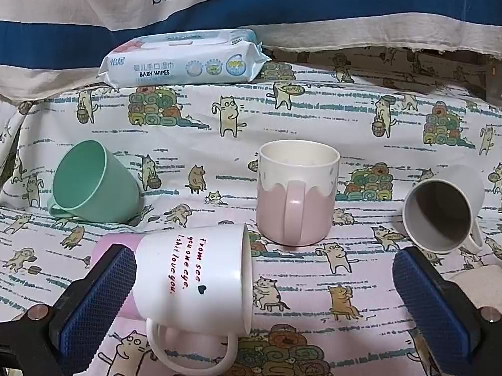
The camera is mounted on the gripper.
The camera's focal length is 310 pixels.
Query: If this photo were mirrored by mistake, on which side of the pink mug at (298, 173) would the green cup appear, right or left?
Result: Right.
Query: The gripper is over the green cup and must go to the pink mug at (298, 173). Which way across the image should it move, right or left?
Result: Right.
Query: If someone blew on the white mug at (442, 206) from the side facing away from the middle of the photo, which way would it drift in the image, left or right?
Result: Left.
